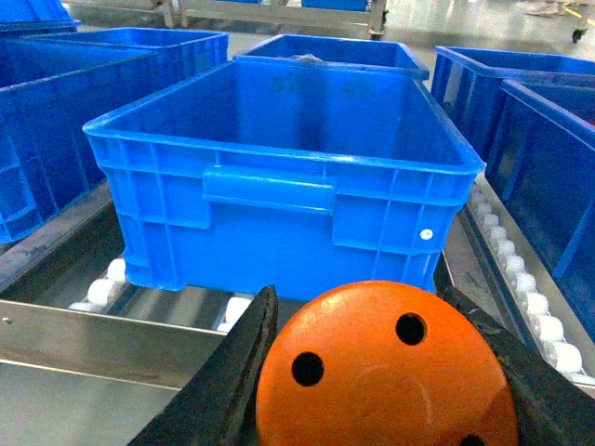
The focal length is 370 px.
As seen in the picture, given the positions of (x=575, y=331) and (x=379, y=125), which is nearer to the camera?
(x=575, y=331)

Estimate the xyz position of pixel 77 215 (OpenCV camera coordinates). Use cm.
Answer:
(-27.9, -2.0, 46.2)

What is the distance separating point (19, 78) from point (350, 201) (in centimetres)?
81.8

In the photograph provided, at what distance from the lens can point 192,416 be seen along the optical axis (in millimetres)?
60

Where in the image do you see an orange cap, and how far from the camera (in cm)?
[381, 372], 6.4 cm

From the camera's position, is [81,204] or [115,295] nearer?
[115,295]

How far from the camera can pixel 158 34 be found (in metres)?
1.02

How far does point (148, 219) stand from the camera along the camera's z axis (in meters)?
0.33

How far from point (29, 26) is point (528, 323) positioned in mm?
1280

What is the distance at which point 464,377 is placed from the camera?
0.219 feet

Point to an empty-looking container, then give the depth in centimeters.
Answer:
(270, 191), 28.4 centimeters

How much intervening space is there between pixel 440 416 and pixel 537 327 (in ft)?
1.32

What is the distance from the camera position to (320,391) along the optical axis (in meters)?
0.06

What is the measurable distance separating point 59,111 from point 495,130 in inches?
27.21

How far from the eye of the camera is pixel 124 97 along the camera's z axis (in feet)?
2.01

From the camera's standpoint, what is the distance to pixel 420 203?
0.936 feet

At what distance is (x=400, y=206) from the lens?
0.952 feet

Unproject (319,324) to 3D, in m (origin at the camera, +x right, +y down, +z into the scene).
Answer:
(0.003, 0.017, 0.068)

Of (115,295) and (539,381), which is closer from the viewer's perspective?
(539,381)
